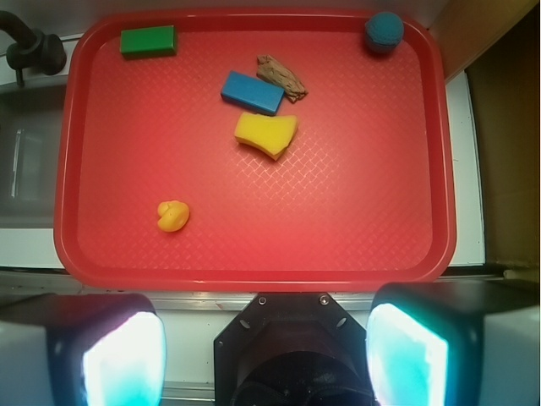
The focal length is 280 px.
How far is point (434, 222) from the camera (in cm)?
28.1
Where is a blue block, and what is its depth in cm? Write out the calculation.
Pixel: (252, 93)
Opposite edges: (225, 84), (279, 103)
Size in pixels = √((279 − 225)² + (103 − 84)²) = 57 px
True size ≈ 5.9 cm
Depth = focal length × true size / size in pixels = 280 × 5.9 / 57 = 29.0 cm
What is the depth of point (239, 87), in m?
0.288
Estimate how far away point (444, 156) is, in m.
0.277
